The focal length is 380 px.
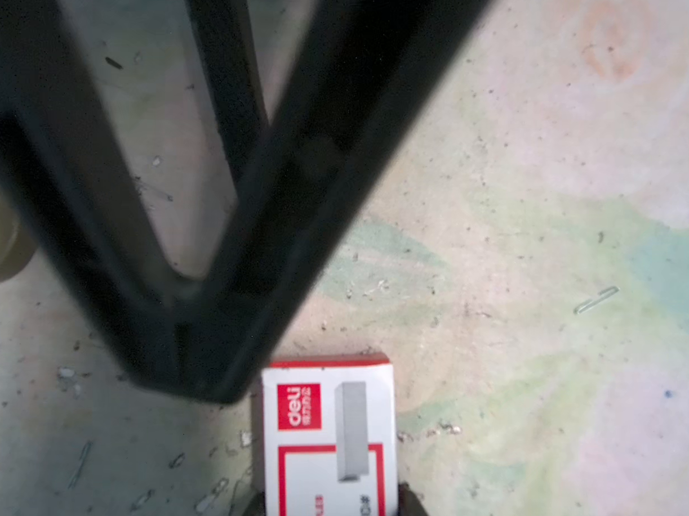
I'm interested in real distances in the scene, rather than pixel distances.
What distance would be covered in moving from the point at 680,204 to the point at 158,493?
0.156m

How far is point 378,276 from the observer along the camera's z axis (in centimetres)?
10.2

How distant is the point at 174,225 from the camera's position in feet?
0.336

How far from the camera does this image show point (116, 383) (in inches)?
3.83

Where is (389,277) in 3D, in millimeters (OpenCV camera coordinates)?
(11, 6, 102)

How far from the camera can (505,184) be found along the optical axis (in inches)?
4.16

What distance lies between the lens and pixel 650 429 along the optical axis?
0.098 m

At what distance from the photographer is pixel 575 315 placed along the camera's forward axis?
10.2 centimetres

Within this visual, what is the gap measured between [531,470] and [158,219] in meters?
0.116

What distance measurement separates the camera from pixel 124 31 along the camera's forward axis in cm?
10.9

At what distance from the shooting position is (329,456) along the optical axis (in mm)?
84

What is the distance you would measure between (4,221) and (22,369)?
37mm

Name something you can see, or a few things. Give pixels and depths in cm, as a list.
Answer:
- staple box (327,448): 8.5 cm

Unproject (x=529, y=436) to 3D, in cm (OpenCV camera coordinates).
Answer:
(4.8, 4.4, 9.7)

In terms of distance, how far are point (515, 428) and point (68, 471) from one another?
0.388 feet
